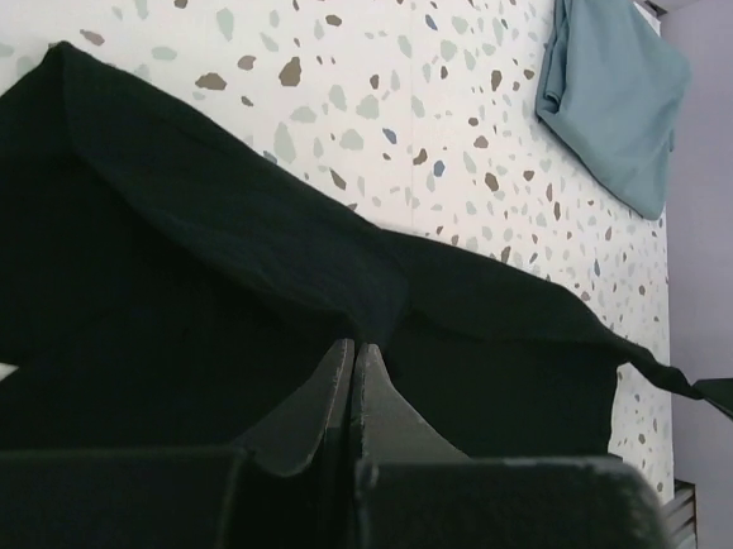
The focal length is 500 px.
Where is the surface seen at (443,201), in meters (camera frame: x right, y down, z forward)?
(0.066, -0.063, 0.422)

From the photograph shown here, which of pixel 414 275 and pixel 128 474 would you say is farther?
pixel 414 275

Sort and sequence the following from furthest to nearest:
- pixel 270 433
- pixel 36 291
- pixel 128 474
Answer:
pixel 36 291, pixel 270 433, pixel 128 474

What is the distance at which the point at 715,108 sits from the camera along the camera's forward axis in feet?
2.30

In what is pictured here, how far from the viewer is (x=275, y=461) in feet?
0.22

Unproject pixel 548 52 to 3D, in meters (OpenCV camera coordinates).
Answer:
(0.197, -0.241, 0.523)

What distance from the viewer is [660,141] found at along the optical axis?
615 millimetres

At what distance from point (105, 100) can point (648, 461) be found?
0.73 meters

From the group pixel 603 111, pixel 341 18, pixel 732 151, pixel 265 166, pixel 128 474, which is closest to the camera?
pixel 128 474

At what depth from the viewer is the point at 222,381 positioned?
0.29 metres

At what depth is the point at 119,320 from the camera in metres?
0.26

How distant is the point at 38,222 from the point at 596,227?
55.2 cm

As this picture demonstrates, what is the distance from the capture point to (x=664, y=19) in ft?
2.49

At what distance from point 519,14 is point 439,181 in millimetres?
227

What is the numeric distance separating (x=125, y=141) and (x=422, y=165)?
0.750 feet

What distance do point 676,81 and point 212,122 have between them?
648 millimetres

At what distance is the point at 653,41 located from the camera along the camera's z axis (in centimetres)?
61.2

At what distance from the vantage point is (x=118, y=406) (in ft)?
0.85

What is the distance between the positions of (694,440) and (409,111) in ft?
2.20

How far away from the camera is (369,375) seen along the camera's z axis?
11.4cm

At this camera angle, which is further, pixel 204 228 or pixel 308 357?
pixel 308 357

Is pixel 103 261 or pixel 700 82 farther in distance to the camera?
pixel 700 82

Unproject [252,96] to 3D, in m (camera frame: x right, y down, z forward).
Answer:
(-0.073, -0.115, 0.318)
